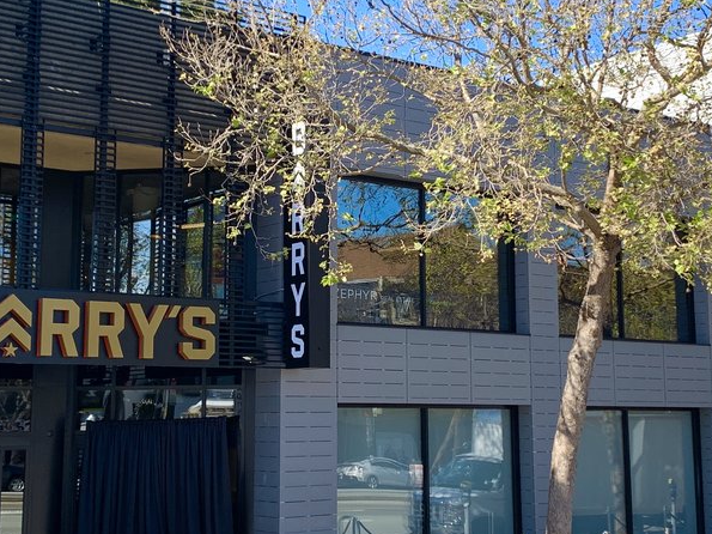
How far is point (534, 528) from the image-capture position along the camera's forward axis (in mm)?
18025

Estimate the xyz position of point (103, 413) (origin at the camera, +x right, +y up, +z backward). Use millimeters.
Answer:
(-3999, -2321, -17282)

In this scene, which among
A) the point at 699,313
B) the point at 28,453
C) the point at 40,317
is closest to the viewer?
the point at 40,317

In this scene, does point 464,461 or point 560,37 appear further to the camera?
point 464,461

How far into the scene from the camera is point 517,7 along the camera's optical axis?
14.0 meters

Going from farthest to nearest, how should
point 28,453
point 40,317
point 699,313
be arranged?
point 699,313, point 28,453, point 40,317

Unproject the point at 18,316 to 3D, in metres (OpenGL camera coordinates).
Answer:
(-4.22, -0.62, -13.63)

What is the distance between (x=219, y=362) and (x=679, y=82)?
7057 mm

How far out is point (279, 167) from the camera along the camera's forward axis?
15932 mm

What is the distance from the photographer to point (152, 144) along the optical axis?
52.3ft

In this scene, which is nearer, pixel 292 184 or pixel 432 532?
pixel 292 184

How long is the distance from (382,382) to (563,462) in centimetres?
362

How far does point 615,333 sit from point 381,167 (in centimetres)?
607

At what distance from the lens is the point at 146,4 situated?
1587cm

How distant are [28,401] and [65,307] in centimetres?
339

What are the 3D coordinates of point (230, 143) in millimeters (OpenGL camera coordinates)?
(-1854, 1826, -16175)

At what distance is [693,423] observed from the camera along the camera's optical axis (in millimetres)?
21234

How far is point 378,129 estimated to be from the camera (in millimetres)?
15202

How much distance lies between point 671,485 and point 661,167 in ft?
28.9

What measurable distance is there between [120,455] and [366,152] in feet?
19.5

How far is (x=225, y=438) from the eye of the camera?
1620cm
